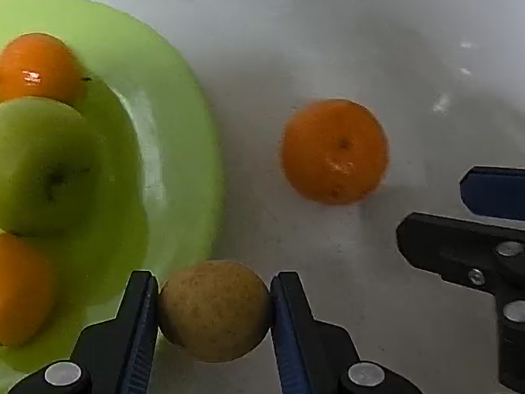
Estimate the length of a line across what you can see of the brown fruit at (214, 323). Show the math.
Physical size ≈ 2.5 cm
Opposite edges: (214, 260), (214, 363)
Size in pixels = 363 - 260 = 103 px
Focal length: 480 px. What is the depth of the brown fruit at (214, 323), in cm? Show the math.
Distance = focal length * physical size / size in pixels = 480 * 2.5 / 103 = 11.7 cm
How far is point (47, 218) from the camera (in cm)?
15.4
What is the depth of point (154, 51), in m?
0.209
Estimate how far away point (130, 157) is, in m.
0.189
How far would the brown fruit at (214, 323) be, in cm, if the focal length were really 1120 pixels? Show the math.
Distance = focal length * physical size / size in pixels = 1120 * 2.5 / 103 = 27.2 cm
